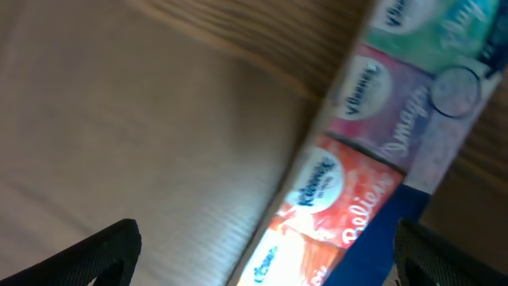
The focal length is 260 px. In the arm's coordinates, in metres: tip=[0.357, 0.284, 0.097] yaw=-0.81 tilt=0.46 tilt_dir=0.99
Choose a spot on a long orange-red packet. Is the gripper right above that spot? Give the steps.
Long orange-red packet: at (344, 185)
Spot straight below the gripper: (269, 185)
Error right in the picture: about 0.044 m
Error up in the picture: about 0.012 m
Picture right, in the arm's axes = (cos(yaw), sin(yaw)) = (cos(-0.81), sin(-0.81)) = (0.689, -0.724)
Picture up, in the arm's axes = (-sin(yaw), cos(yaw)) = (0.724, 0.689)
Move = error right * picture right + error up * picture up = 0.044 * (0.689, -0.724) + 0.012 * (0.724, 0.689) = (0.039, -0.024) m
New position = tip + move = (0.357, 0.284) + (0.039, -0.024) = (0.396, 0.260) m
Length of the move = sqrt(0.039^2 + (-0.024)^2) = 0.046 m
Lined up (within 0.02 m)? 0.046 >= 0.02, so no
